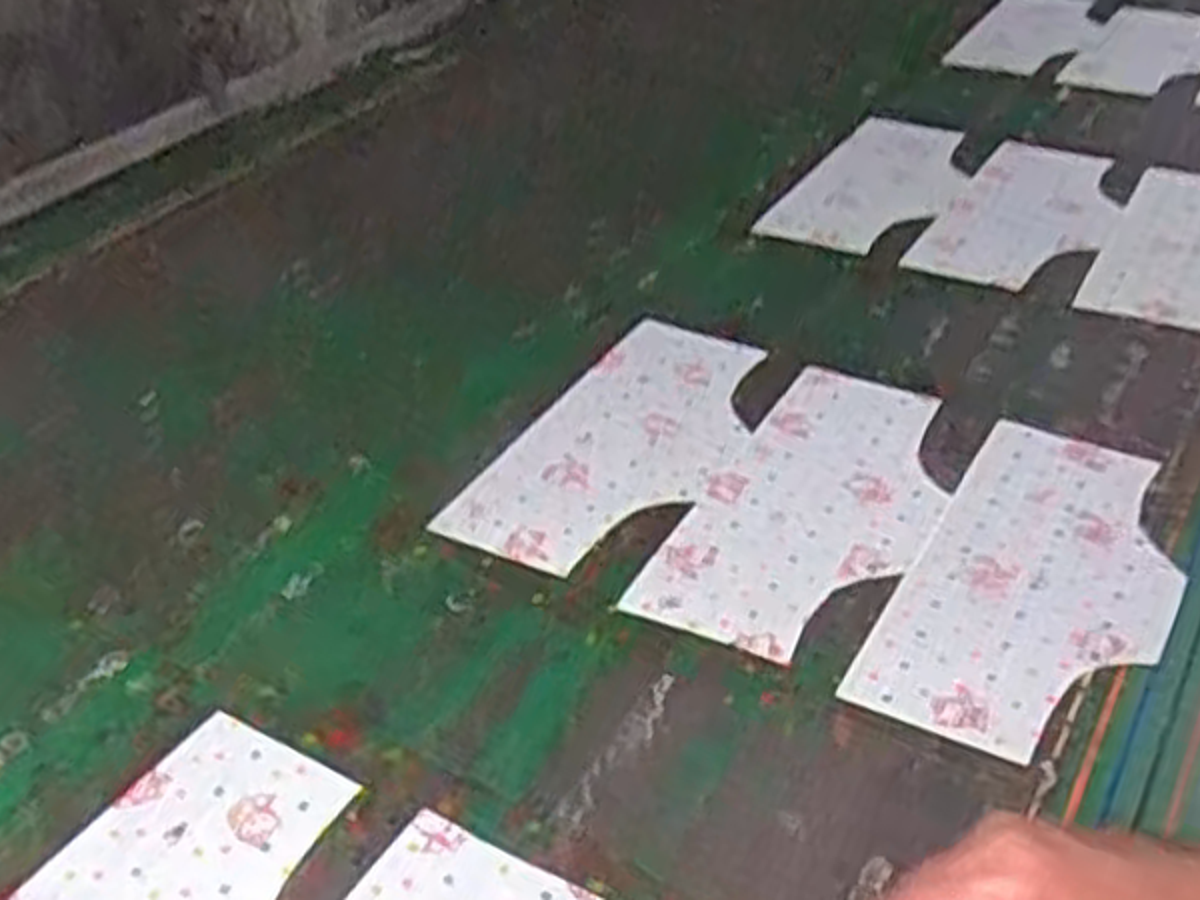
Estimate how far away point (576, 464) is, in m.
0.944
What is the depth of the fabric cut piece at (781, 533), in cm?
87.5
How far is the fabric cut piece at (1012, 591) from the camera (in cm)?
80.3
